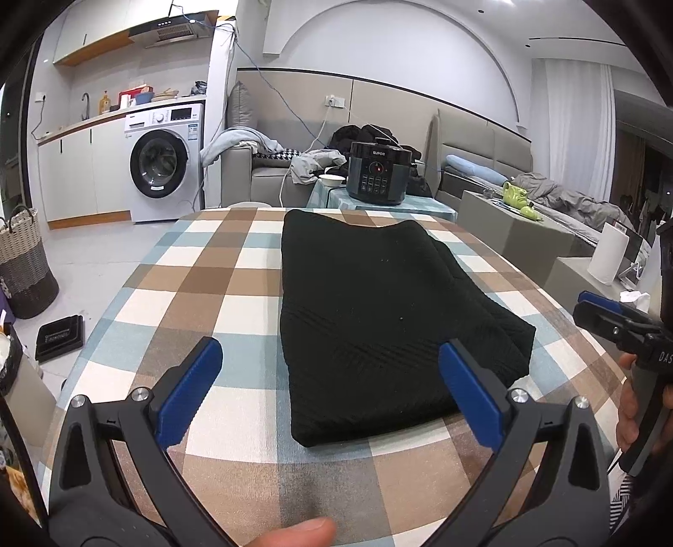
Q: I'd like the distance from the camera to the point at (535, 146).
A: 2744 mm
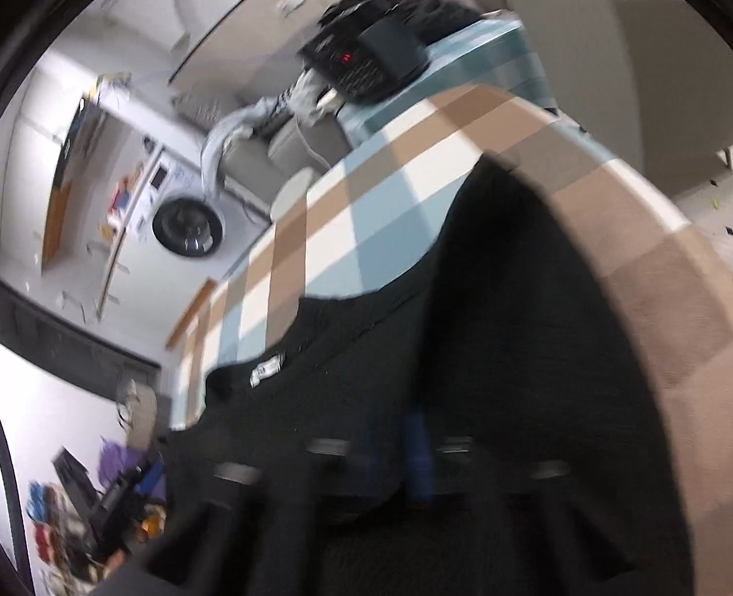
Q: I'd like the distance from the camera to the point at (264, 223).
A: 1799 mm
